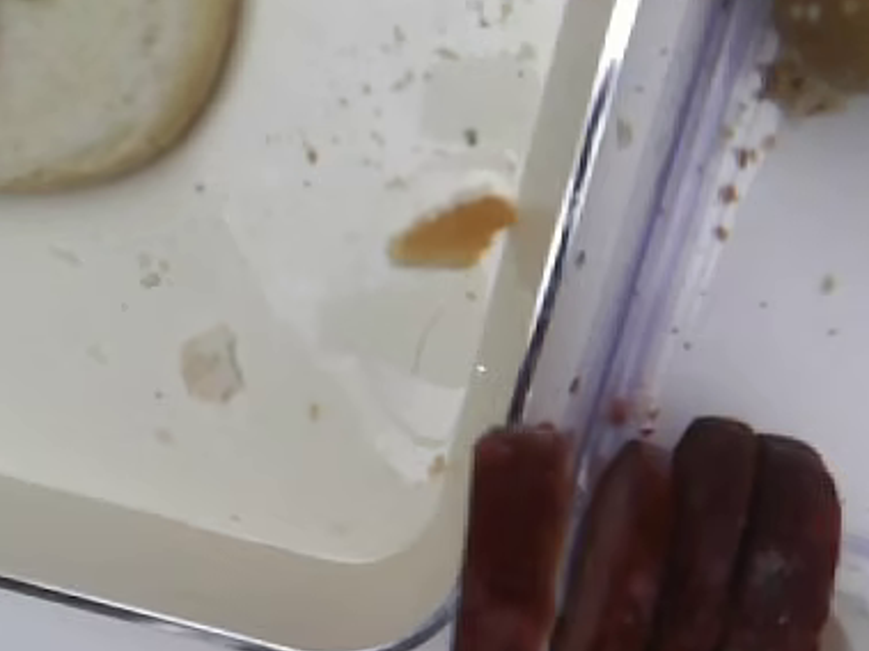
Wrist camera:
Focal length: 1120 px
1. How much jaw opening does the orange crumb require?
About 1.2cm.
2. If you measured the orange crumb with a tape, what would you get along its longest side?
About 2.4cm.
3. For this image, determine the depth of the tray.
About 22.3cm.
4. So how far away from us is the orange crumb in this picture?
About 20.0cm.
